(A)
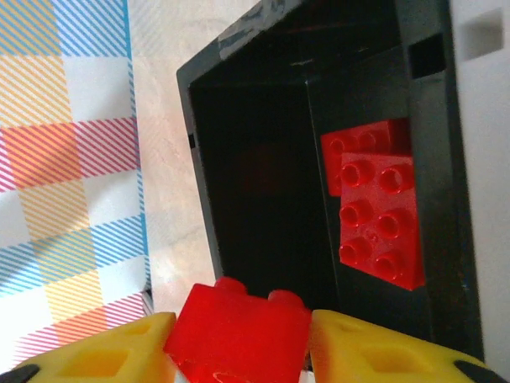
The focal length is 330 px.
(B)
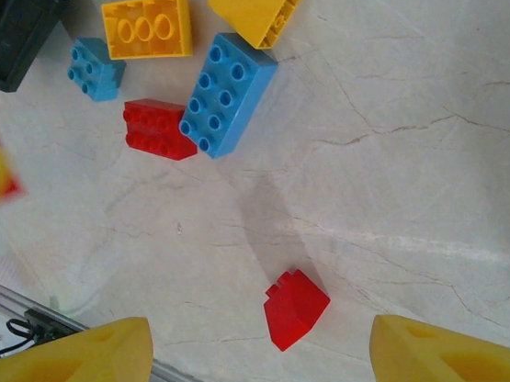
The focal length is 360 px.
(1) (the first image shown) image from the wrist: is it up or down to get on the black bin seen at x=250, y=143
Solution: up
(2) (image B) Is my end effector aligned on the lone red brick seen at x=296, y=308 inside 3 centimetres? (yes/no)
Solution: no
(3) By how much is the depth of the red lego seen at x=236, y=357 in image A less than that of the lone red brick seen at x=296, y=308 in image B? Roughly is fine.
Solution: 14 centimetres
